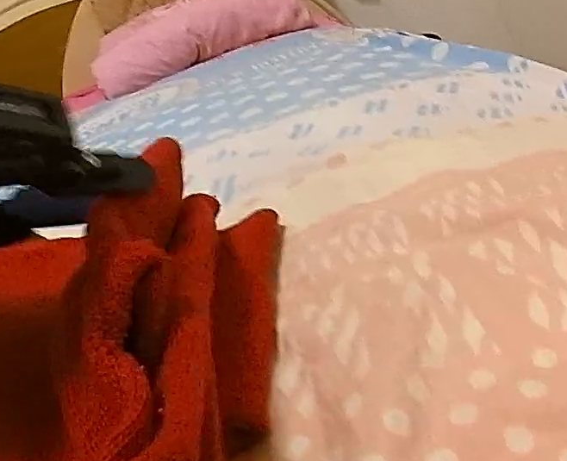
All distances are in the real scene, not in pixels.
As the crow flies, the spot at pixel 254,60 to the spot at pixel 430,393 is 911 mm.
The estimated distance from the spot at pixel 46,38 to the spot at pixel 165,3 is 400 mm.
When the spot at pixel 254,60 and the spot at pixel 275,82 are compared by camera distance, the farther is the spot at pixel 254,60.
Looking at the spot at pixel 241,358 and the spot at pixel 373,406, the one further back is the spot at pixel 241,358.
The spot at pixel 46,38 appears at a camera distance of 1573 mm.
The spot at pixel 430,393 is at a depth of 163 mm.
